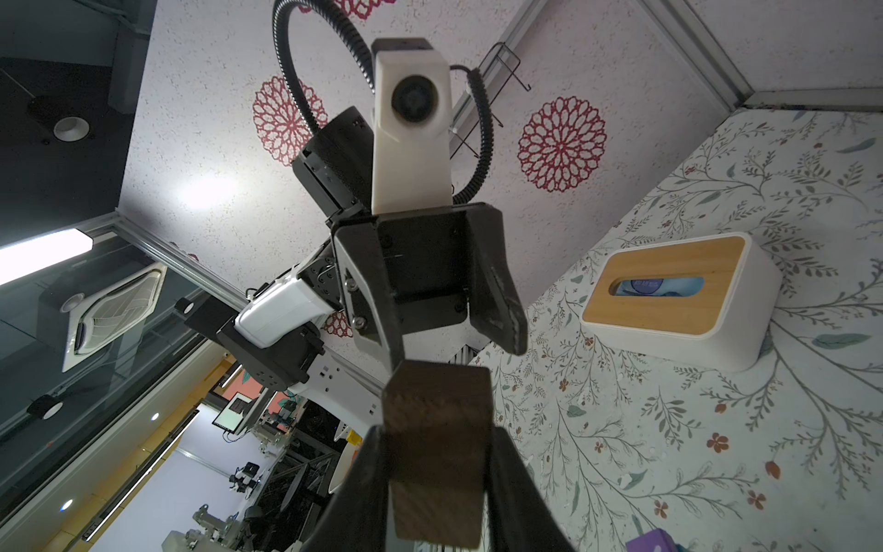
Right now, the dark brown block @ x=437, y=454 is 0.015 m from the gripper tips.
